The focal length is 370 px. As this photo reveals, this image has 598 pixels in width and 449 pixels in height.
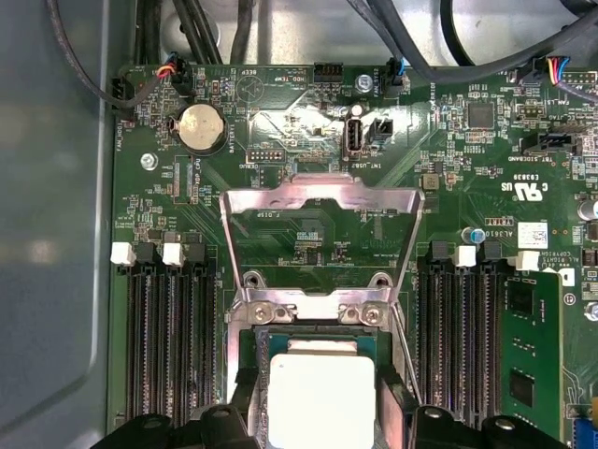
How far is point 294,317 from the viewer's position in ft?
0.499

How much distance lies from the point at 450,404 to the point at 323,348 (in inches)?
2.37

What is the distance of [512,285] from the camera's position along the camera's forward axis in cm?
14.7

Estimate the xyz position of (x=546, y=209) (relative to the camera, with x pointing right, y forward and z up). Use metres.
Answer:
(0.109, 0.161, 0.008)

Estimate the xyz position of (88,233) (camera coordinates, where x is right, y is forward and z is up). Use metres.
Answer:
(-0.085, 0.149, -0.002)

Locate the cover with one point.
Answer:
(310, 190)

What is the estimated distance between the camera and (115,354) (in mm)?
159

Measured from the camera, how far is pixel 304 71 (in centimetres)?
16.4

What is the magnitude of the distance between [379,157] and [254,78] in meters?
0.066

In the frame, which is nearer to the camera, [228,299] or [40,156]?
[40,156]

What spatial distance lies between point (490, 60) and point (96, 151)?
0.185m

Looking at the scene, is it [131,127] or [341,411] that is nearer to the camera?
[341,411]

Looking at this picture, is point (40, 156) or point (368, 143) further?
point (368, 143)

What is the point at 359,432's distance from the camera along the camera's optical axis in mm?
141

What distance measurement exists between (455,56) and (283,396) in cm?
16.8

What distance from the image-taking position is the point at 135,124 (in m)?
0.164

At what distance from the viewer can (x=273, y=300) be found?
0.152 meters

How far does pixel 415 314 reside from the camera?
0.518ft
